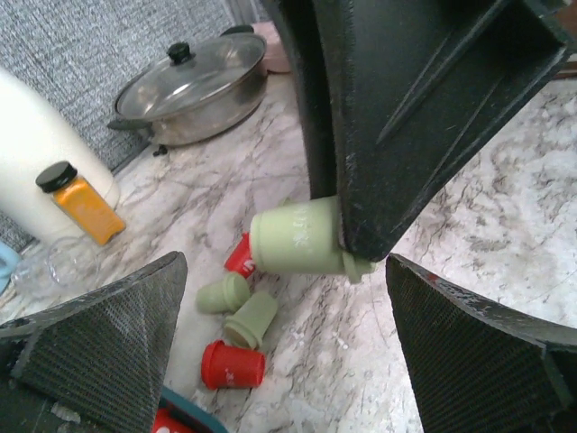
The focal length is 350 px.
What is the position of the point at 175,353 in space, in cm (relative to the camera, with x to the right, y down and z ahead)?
(-10.1, 12.0, 31.3)

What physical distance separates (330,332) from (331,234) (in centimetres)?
18.6

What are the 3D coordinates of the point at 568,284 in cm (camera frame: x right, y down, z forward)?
(20.6, 4.9, 25.7)

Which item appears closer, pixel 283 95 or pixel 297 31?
pixel 297 31

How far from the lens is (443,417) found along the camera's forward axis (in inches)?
3.73

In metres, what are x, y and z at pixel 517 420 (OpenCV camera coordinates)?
(0.045, 0.040, 0.068)

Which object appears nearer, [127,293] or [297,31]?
[127,293]

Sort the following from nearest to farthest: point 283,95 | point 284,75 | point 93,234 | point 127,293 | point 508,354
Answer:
point 508,354 < point 127,293 < point 93,234 < point 283,95 < point 284,75

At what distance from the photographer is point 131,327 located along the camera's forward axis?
99 mm

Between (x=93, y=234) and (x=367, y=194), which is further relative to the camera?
(x=93, y=234)

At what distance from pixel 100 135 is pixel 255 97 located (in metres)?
0.291

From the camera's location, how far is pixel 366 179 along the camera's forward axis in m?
0.102

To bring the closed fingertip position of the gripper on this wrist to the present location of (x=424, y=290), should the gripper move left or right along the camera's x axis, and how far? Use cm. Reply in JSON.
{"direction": "right", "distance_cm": 4.8}

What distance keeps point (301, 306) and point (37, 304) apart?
327 millimetres

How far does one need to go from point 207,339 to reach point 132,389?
222mm

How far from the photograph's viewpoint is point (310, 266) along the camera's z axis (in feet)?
0.420

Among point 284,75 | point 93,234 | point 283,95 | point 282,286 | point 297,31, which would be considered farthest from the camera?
point 284,75

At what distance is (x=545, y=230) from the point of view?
0.291m

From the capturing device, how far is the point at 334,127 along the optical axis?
104mm

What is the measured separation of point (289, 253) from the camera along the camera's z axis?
12.8 centimetres

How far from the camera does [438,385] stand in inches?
3.85

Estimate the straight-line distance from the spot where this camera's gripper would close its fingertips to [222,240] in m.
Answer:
0.257

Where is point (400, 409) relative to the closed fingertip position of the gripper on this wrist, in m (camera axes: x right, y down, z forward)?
(0.081, 0.110, 0.083)

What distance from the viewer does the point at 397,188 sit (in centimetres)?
10.5

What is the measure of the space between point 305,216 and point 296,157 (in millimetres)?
346

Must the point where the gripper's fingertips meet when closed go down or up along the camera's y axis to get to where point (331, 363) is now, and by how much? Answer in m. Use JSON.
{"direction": "down", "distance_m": 0.093}

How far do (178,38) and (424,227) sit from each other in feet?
2.069
